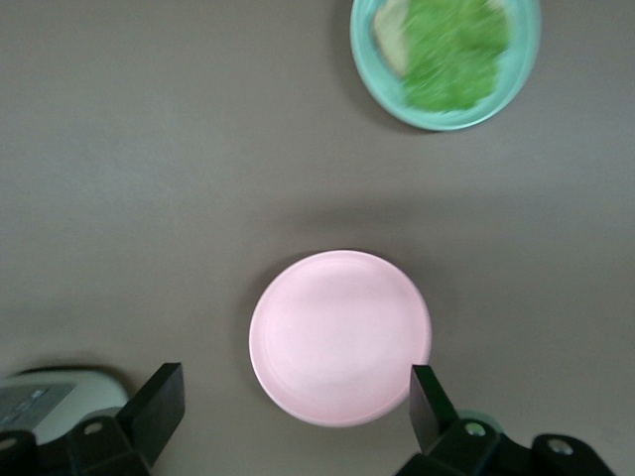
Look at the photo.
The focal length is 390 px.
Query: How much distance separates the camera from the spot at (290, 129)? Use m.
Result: Depth: 0.410 m.
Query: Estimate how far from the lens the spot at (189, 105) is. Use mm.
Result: About 393 mm from the camera.
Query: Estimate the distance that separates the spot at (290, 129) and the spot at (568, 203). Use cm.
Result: Best guess: 34.6 cm.
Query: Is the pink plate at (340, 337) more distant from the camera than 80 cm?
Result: No
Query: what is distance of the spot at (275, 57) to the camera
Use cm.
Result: The depth is 39.8 cm.
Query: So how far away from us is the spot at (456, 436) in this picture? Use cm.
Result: It's about 10.2 cm away.
